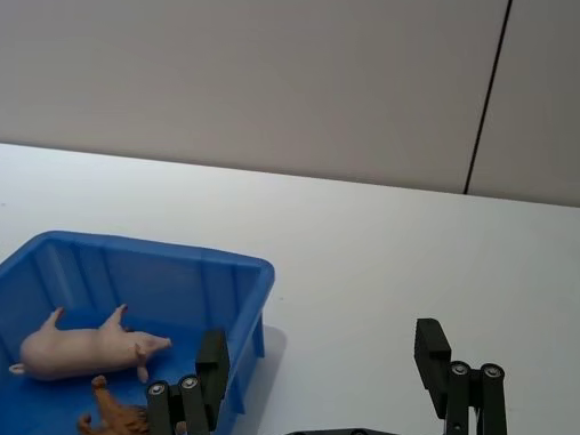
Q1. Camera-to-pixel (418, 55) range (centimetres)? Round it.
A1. 46 cm

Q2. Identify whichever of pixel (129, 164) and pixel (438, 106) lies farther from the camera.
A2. Pixel (129, 164)

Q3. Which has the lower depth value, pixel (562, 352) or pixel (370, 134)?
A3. Pixel (562, 352)

